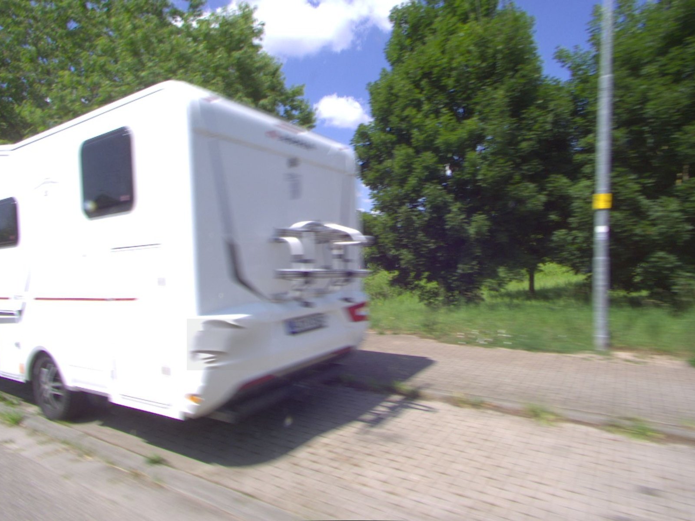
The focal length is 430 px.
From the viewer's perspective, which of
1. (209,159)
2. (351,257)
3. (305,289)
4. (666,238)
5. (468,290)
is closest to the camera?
(209,159)

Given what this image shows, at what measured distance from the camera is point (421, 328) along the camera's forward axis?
7.58 meters

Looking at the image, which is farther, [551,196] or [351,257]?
[551,196]

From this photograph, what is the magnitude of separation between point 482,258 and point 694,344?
6635 millimetres

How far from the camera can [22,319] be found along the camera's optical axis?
4371 mm

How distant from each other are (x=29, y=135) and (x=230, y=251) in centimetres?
254

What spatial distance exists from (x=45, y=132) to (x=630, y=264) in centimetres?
1228

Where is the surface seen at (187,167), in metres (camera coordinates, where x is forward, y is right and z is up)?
(2.96, -1.10, 0.61)

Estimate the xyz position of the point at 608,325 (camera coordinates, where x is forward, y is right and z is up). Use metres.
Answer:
(6.49, 4.01, -0.96)

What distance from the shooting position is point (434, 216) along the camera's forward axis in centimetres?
1178

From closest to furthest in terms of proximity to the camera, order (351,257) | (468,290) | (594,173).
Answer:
(351,257)
(594,173)
(468,290)

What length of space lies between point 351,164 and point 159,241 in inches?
91.0

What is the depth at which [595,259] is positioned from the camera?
11.0 m

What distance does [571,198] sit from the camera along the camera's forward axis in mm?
11504

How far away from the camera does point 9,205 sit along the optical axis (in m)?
4.96

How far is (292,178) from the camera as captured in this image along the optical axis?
12.7 ft

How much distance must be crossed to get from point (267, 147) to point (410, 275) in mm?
11882

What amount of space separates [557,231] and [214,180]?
37.7ft

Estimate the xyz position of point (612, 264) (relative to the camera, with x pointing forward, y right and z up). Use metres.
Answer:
(10.84, 6.78, -0.10)

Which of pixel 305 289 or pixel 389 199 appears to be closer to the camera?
pixel 305 289

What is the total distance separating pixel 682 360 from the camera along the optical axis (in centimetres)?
546

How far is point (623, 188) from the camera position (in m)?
9.89

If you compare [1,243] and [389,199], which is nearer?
[1,243]
